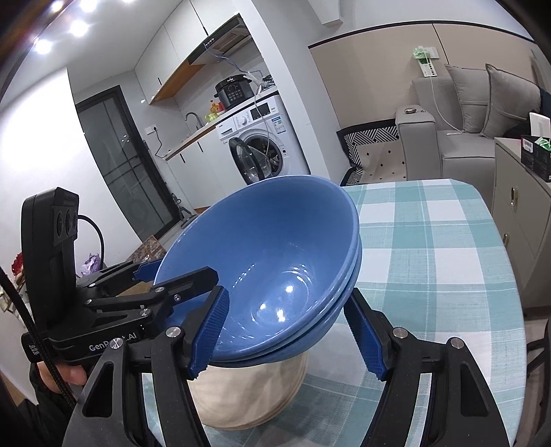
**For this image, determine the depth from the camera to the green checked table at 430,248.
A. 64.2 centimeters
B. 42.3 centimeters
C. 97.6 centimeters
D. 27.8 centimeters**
D. 27.8 centimeters

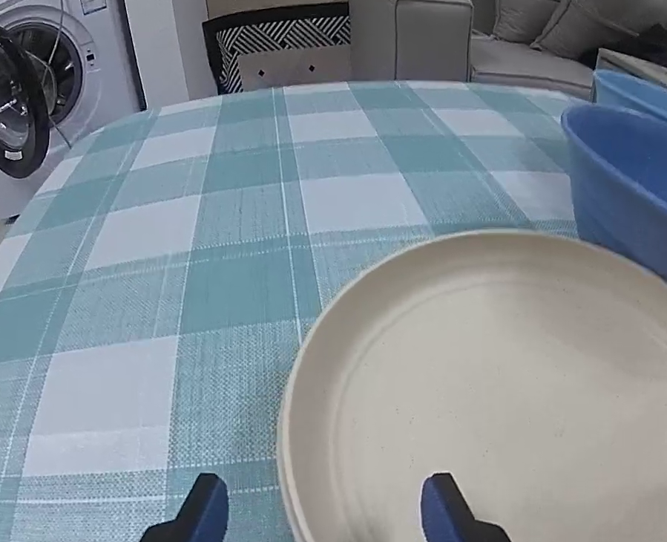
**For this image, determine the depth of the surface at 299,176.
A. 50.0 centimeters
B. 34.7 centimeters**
B. 34.7 centimeters

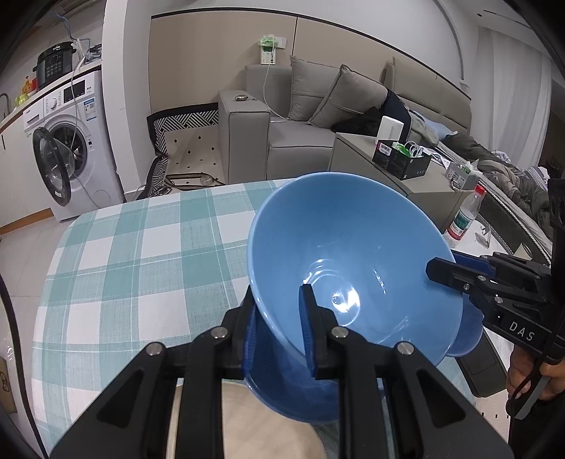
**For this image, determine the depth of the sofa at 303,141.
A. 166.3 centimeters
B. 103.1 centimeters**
B. 103.1 centimeters

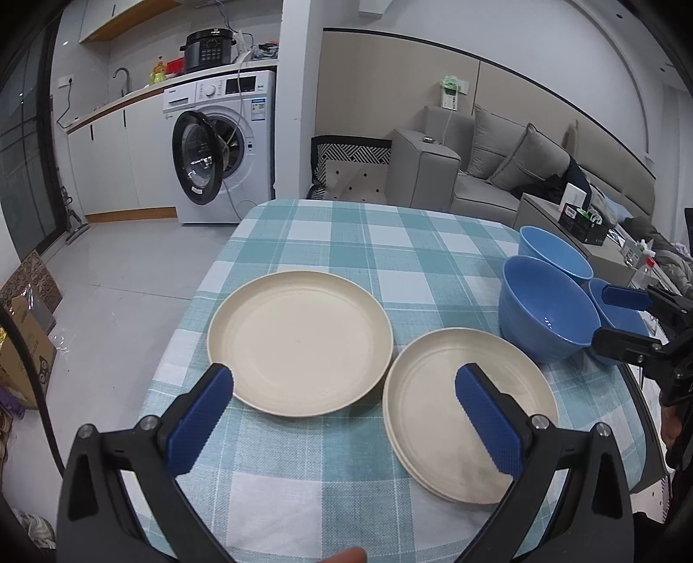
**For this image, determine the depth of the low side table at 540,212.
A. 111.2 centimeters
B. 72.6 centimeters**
B. 72.6 centimeters

